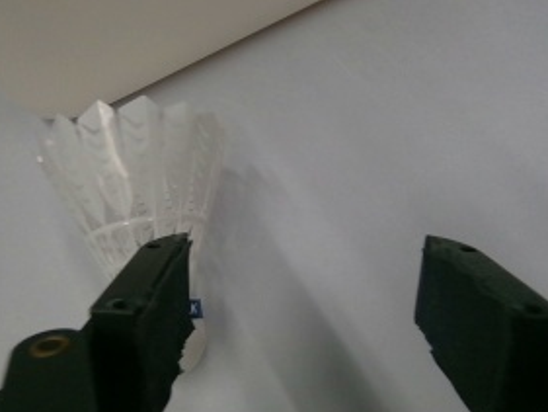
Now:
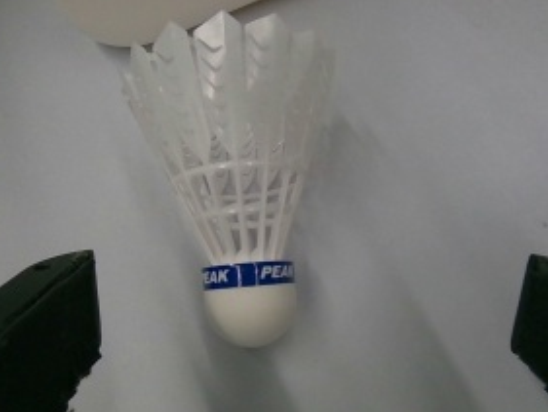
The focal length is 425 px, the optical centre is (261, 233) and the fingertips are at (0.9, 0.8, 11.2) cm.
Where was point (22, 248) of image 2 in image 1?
out of view
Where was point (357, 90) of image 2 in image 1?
[265, 142]
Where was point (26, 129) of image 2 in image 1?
out of view
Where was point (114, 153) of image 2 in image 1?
[54, 214]
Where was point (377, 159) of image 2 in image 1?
[283, 201]
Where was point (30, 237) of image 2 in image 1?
out of view
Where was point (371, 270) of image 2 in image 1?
[279, 300]
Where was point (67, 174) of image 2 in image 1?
[13, 237]
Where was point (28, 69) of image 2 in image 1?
out of view
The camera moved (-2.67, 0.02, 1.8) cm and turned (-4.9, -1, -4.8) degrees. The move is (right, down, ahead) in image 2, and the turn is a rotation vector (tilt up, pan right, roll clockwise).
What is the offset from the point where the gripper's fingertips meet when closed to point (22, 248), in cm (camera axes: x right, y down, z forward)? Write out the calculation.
In image 1: out of view, so can't triangulate
Estimated depth: about 14.8 cm
Right of the camera = (x - centre x) * depth / focal length = (22 - 261) * 14.8 / 425 = -8.3 cm
Down from the camera = (y - centre y) * depth / focal length = (248 - 233) * 14.8 / 425 = 0.5 cm
Offset = (right, down, depth) - fingertips = (-8.3, 0.5, 14.8) - (0.9, 0.8, 11.2) = (-9.2, -0.3, 3.6) cm
Is that point where the fingertips would close? no
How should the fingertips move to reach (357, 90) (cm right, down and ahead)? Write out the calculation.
In image 1: (265, 142)
Lens distortion: small
Corrected for the turn = (265, 142) rotated by (4.9, 1, 4.8) degrees = (282, 104)
Disparity in x = 282 - 357 = -75 px
Pixels from centre = 282 - 261 = 21 px
Depth = (focal length * move right - pixels from centre * move ahead) / disparity = (425 * (-2.67) - 21 * 1.8) / (-75) = (-1134.75 - 37.8) / (-75) = -1172.55 / (-75) = 15.6 cm
Right of the camera = (x - centre x) * depth / focal length = (357 - 261) * 15.6 / 425 = 3.5 cm
Down from the camera = (y - centre y) * depth / focal length = (90 - 233) * 15.6 / 425 = -5.2 cm
Offset = (right, down, depth) - fingertips = (3.5, -5.2, 15.6) - (0.9, 0.8, 11.2) = (2.6, -6.0, 4.4) cm
Is that point where the fingertips would close? no
